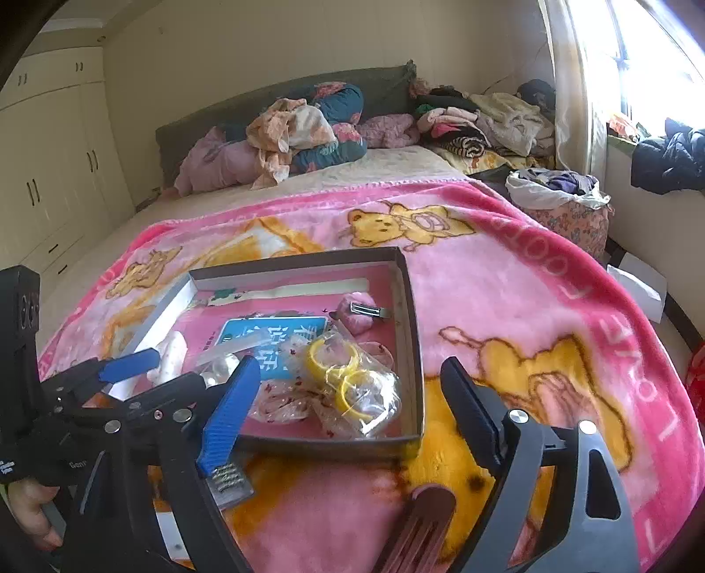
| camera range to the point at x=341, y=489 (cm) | 14 |
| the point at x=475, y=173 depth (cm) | 123 |
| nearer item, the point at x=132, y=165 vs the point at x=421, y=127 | point at x=421, y=127 |
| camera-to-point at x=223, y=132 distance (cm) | 155 |
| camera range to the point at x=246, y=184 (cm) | 113 |
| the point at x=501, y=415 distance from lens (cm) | 7 |
